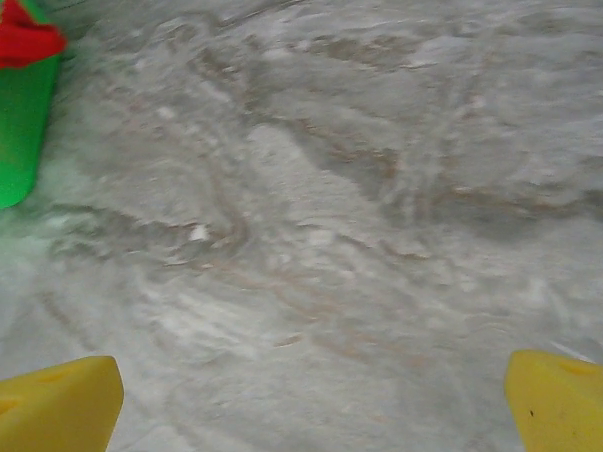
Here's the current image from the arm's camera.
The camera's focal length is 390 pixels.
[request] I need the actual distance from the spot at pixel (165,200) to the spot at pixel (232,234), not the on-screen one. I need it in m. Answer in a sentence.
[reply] Taking depth into account, the spot at pixel (165,200) and the spot at pixel (232,234) are 0.103 m apart.
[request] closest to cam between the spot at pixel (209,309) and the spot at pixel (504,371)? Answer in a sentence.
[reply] Out of the spot at pixel (209,309) and the spot at pixel (504,371), closest to the camera is the spot at pixel (504,371).
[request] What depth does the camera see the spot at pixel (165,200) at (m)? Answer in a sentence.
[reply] The distance between the lens and the spot at pixel (165,200) is 0.434 m.
